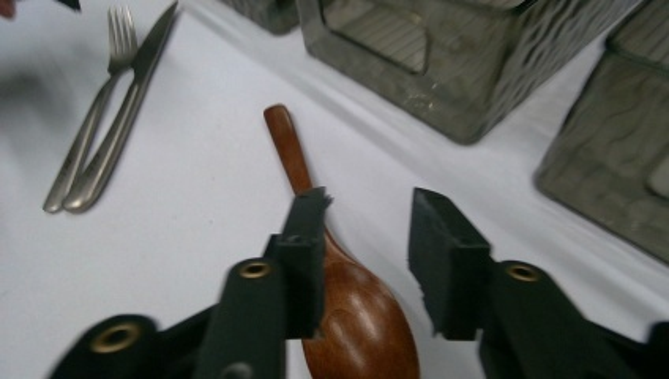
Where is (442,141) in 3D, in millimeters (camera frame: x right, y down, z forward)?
(61, -27, 194)

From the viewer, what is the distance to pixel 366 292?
0.121 m

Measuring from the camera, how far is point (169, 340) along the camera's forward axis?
2.47 inches

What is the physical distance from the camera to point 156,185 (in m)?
0.203

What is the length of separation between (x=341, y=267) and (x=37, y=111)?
281mm

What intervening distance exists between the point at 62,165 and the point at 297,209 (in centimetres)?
21.6

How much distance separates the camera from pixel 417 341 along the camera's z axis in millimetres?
136

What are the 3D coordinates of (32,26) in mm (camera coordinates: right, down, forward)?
(-305, -165, 345)

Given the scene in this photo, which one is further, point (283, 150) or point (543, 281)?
point (283, 150)

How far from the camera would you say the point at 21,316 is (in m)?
0.166

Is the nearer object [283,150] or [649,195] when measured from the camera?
[649,195]

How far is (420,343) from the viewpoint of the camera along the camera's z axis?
0.446ft

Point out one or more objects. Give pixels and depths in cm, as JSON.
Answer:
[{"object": "wooden spoon", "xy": [358, 324], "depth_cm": 12.5}]

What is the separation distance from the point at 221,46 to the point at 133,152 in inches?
4.62

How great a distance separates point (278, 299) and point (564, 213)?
15.3 cm

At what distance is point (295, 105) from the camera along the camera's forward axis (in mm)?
228

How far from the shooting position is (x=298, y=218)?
0.086 metres

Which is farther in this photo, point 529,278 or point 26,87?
point 26,87
